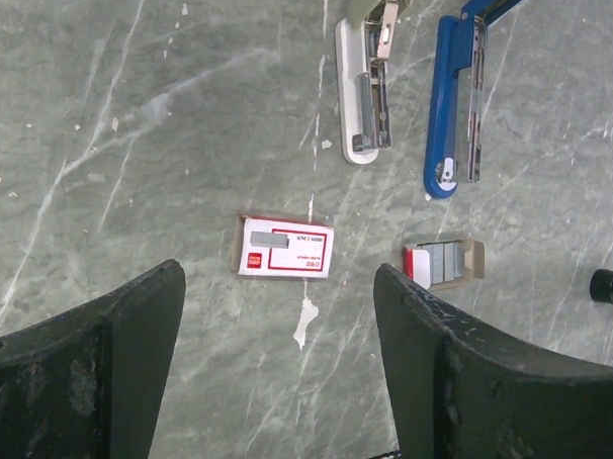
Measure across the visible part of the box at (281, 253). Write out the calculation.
Actual size ≈ 3.8 cm
Edge pixels: (279, 276), (285, 219)
Size in the image = √((285 - 279)² + (276 - 219)²) = 57 px
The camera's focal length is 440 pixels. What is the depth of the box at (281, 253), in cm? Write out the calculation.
Distance from the camera = focal length · actual size / size in the image = 440 · 3.8 / 57 = 29.3 cm
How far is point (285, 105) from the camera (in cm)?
30.3
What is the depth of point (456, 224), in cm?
39.7
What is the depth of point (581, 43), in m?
0.476
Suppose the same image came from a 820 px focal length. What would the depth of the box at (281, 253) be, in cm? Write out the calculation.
Distance from the camera = focal length · actual size / size in the image = 820 · 3.8 / 57 = 54.7 cm
